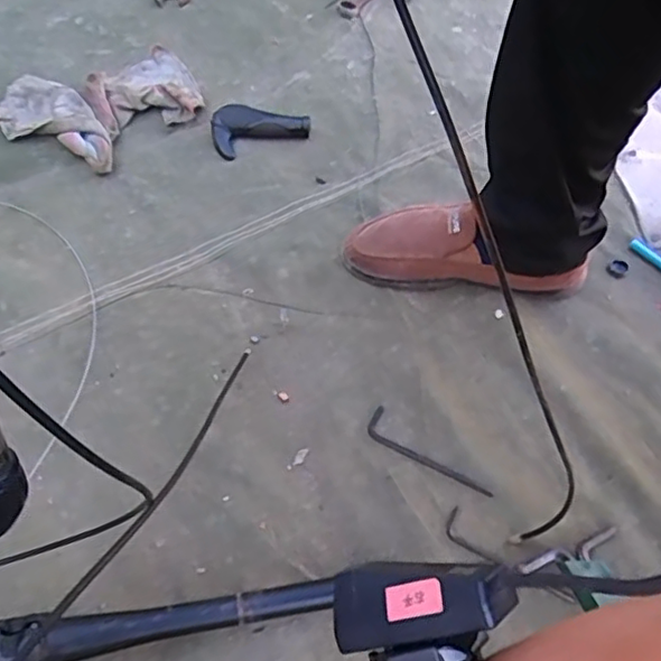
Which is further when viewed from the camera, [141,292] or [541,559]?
[141,292]

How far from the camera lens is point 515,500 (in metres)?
0.577

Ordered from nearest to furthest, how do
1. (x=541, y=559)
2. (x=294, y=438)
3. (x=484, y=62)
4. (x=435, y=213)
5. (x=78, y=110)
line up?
(x=541, y=559)
(x=294, y=438)
(x=435, y=213)
(x=78, y=110)
(x=484, y=62)

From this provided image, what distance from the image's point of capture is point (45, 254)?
2.370 feet

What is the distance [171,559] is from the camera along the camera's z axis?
557 millimetres

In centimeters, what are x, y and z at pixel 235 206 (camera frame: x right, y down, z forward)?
(-11.1, -14.6, 75.8)

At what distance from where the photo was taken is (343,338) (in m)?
0.666

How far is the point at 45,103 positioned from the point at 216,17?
0.296 meters

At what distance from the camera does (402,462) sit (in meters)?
0.595

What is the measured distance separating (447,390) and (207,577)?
27.2 centimetres

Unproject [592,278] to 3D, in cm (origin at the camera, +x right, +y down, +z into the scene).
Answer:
(29.0, -5.8, 71.6)

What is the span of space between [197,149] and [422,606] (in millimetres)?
675

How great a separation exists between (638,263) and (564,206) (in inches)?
8.57

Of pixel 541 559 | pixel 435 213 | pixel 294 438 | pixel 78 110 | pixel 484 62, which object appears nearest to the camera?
pixel 541 559

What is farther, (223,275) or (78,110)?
(78,110)

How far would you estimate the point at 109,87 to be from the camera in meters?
0.853

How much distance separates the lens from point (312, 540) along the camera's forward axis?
56.4cm

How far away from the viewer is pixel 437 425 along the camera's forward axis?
61.5 cm

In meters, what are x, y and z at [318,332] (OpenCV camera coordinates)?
(-0.012, 0.001, 0.675)

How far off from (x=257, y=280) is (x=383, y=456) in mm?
237

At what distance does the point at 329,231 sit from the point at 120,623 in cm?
43.3

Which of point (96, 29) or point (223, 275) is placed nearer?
point (223, 275)

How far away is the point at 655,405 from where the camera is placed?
0.634 m
